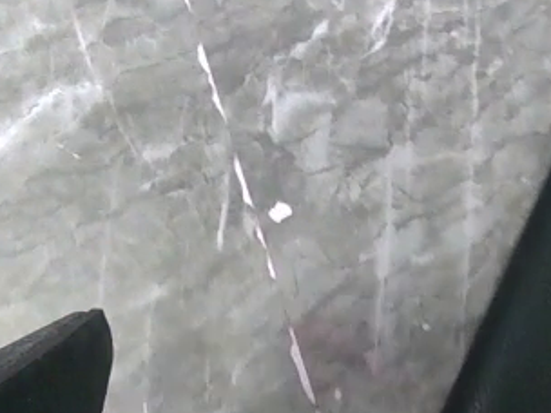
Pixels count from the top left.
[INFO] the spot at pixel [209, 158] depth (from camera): 25.7 cm
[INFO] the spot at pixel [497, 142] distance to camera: 27.0 cm
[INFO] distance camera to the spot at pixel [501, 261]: 26.1 cm
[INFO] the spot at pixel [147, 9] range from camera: 26.6 cm
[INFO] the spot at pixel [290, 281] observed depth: 25.1 cm
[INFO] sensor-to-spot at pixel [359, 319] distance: 25.1 cm
